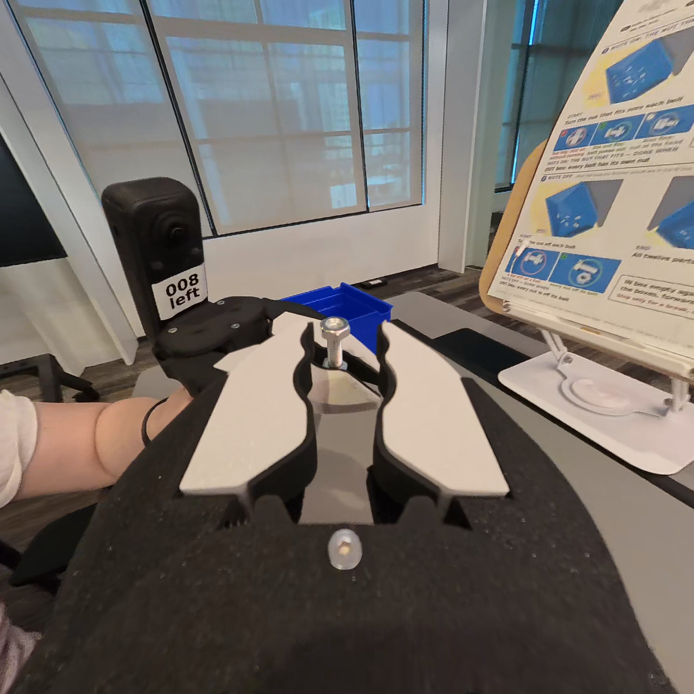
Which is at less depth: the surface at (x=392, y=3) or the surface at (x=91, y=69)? surface at (x=91, y=69)
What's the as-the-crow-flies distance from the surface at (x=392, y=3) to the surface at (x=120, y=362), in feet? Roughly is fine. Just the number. 12
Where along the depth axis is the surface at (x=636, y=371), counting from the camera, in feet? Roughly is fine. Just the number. 5
